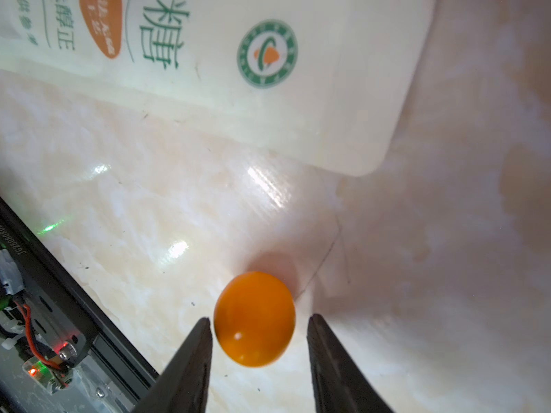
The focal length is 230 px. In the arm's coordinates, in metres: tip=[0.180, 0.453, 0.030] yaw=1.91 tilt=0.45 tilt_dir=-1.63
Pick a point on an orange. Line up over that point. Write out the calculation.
Orange: pixel (253, 313)
Going straight down, the gripper lands at: (257, 328)
Error right in the picture ≈ 0.002 m
Error up in the picture ≈ 0.014 m
Picture right, in the arm's axes = (cos(yaw), sin(yaw)) = (cos(1.91), sin(1.91)) = (-0.333, 0.943)
Picture up, in the arm's axes = (-sin(yaw), cos(yaw)) = (-0.943, -0.333)
Move = error right × picture right + error up × picture up = 0.002 × (-0.333, 0.943) + 0.014 × (-0.943, -0.333) = (-0.014, -0.003) m
New position = tip + move = (0.180, 0.453) + (-0.014, -0.003) = (0.166, 0.450) m
Distance to move = √((-0.014)² + (-0.003)²) = 0.014 m
Lined up already (within 0.02 m)? 0.014 < 0.02, so yes
